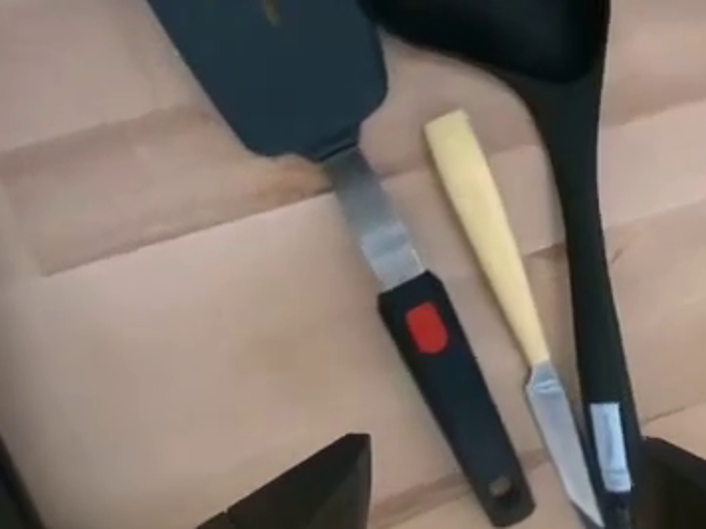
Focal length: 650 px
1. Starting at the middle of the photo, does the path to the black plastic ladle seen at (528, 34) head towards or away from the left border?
Away from.
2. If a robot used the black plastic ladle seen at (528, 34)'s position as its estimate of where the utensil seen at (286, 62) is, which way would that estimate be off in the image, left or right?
Right.
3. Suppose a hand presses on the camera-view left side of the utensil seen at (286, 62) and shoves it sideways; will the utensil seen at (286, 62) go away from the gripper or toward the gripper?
Toward the gripper.
